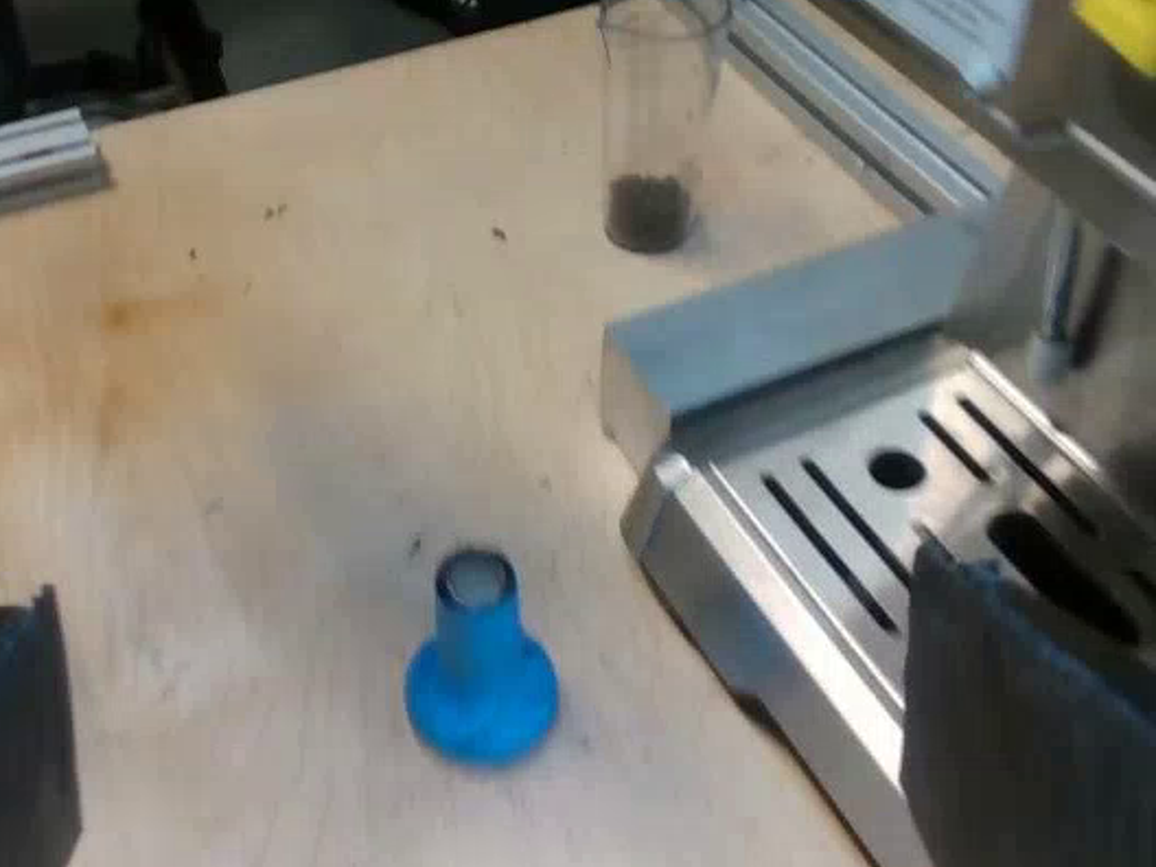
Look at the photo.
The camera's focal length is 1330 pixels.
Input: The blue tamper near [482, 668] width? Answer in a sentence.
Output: The real-world width of the blue tamper near [482, 668] is close to 44mm.
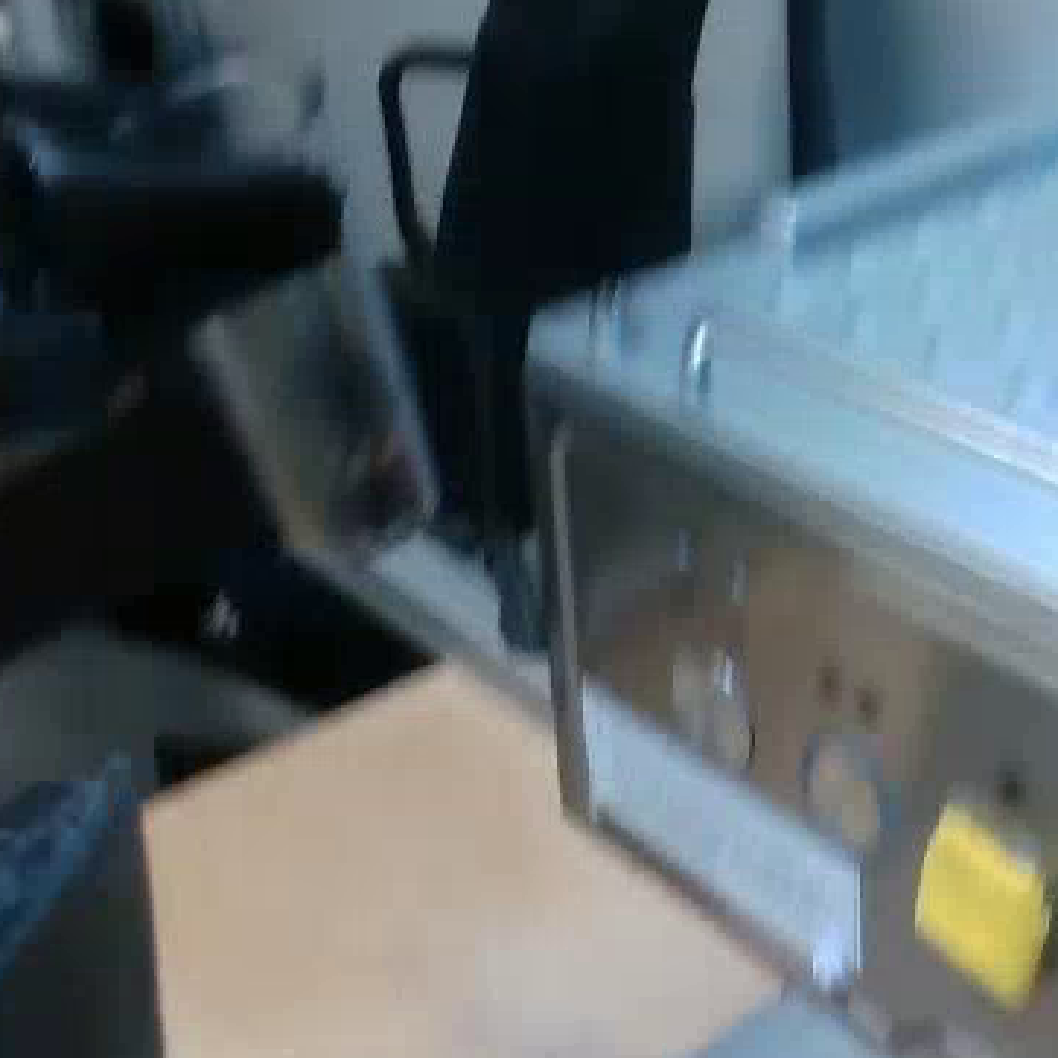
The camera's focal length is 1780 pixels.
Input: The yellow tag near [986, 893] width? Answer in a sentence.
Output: The real-world width of the yellow tag near [986, 893] is close to 21mm.
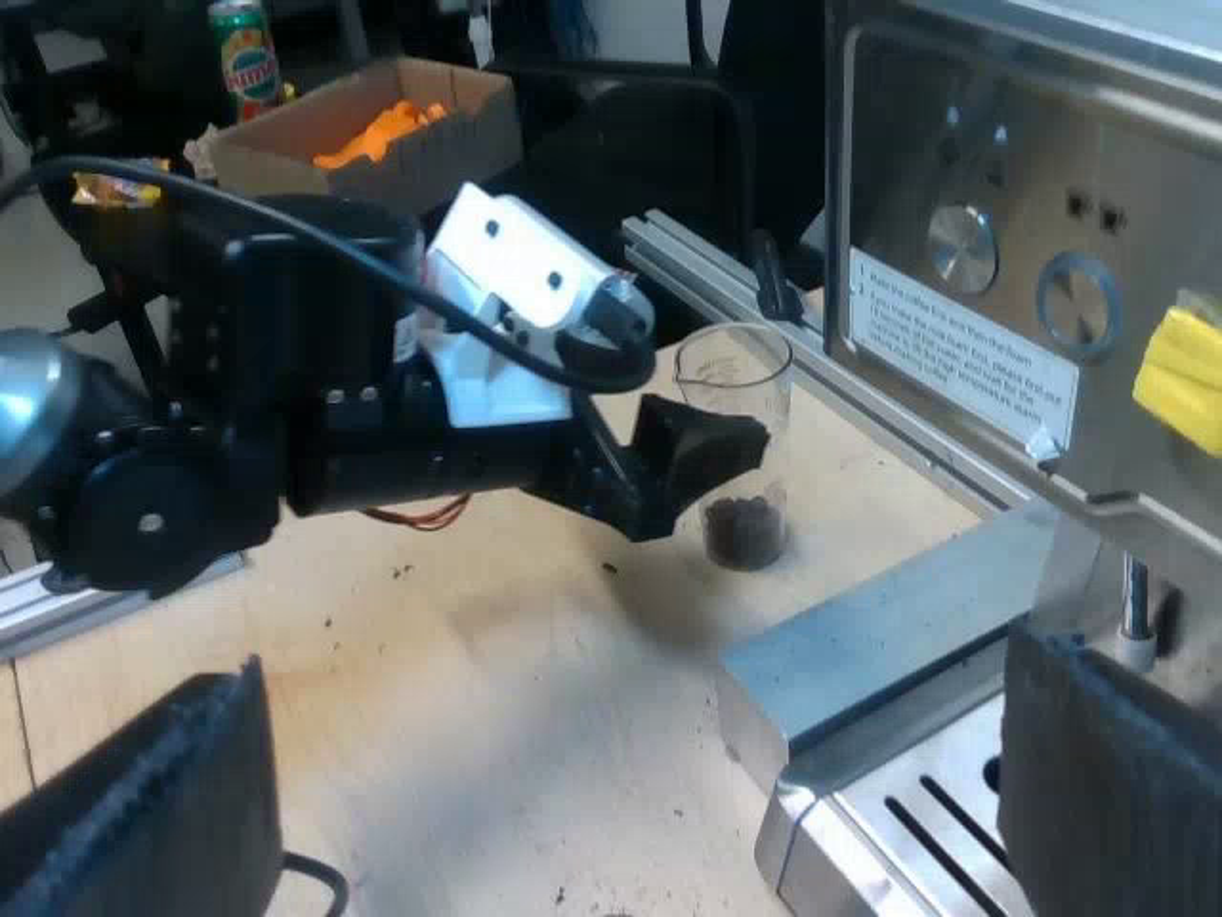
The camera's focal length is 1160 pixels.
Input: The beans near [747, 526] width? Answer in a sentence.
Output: The real-world width of the beans near [747, 526] is close to 40mm.
